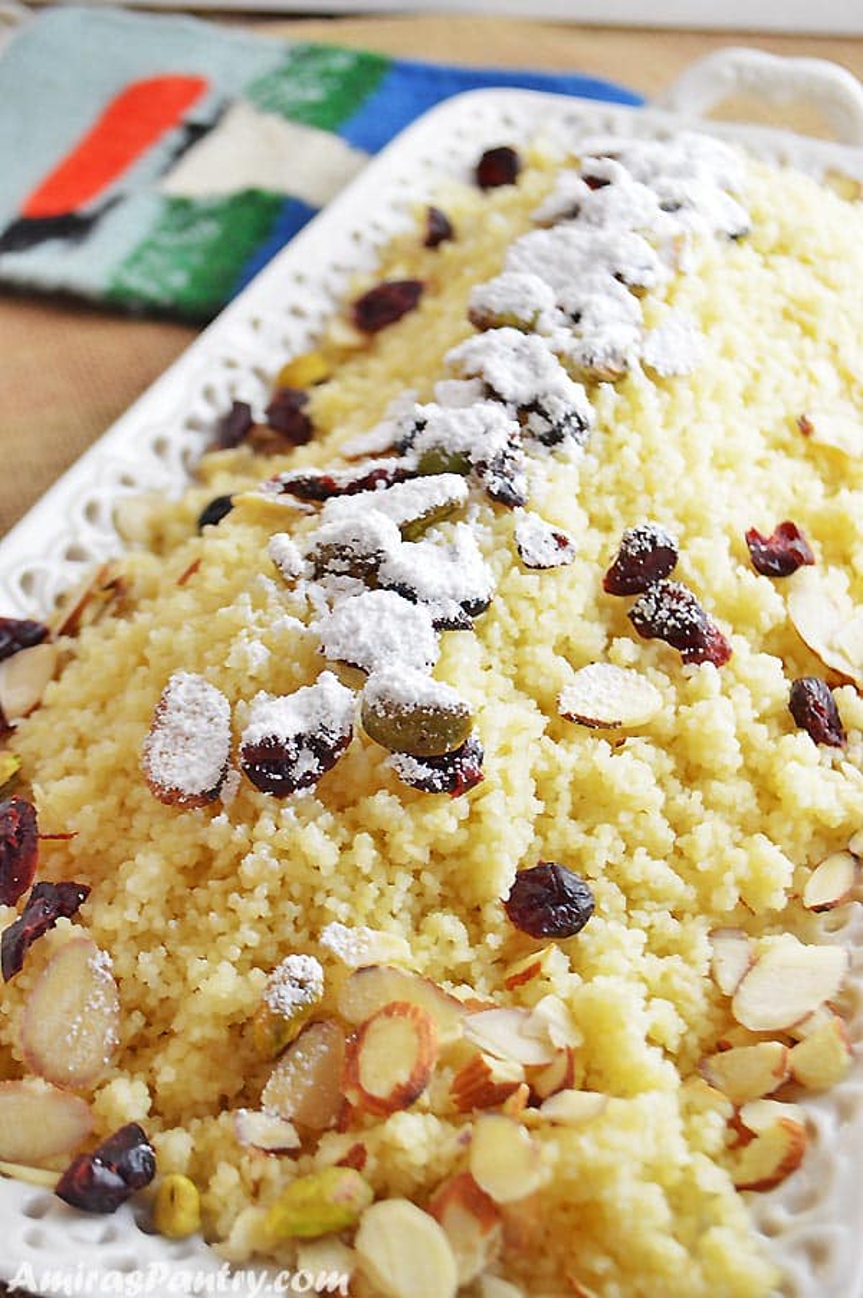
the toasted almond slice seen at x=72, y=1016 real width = 11 mm
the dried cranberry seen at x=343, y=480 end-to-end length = 19 mm
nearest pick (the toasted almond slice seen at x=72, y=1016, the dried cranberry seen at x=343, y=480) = the toasted almond slice
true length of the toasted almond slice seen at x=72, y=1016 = 18 mm
